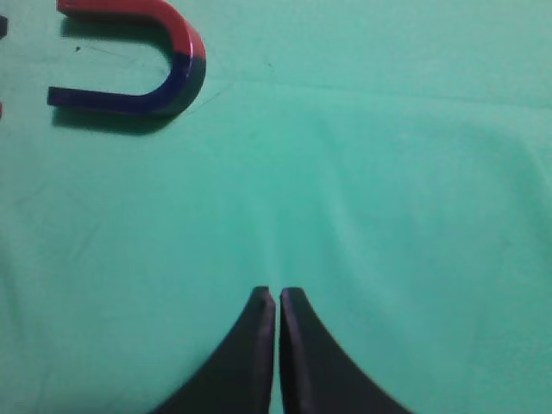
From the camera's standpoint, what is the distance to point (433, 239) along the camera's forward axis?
0.822ft

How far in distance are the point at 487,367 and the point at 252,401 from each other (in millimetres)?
231

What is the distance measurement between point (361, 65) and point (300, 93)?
0.041 metres

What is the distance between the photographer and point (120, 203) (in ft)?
0.906

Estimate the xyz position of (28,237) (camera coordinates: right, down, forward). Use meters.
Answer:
(-0.170, 0.032, 0.291)

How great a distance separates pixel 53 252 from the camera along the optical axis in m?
0.285

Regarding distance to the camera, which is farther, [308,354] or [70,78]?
[70,78]

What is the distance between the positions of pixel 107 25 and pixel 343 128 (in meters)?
0.168

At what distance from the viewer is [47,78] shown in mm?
285

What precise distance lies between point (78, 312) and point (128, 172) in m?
0.098

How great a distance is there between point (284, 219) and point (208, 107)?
0.086 metres

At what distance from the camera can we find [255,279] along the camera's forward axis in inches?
10.30

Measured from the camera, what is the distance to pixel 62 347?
0.926 feet

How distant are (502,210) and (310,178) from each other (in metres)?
0.113

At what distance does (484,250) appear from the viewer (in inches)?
9.71

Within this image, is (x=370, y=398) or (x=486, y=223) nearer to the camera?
(x=370, y=398)

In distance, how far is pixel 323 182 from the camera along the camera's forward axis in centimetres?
25.7

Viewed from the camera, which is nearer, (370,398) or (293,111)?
(370,398)

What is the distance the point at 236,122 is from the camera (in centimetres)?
26.3

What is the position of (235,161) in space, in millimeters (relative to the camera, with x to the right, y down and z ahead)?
(-27, -18, 263)

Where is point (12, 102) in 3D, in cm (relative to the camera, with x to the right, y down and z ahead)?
(-18.0, -6.0, 28.9)
